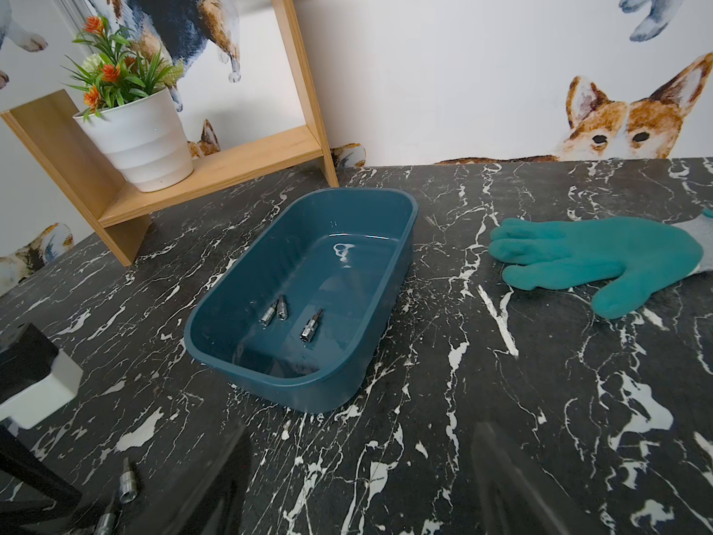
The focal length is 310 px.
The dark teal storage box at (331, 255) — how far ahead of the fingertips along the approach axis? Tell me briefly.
Close to 30.2 cm.
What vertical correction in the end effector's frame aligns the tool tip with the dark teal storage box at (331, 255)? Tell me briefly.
Go 8.8 cm down.
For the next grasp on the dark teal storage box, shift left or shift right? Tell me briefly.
Left, as far as I can tell.
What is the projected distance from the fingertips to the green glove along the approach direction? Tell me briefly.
Around 20.2 cm forward.
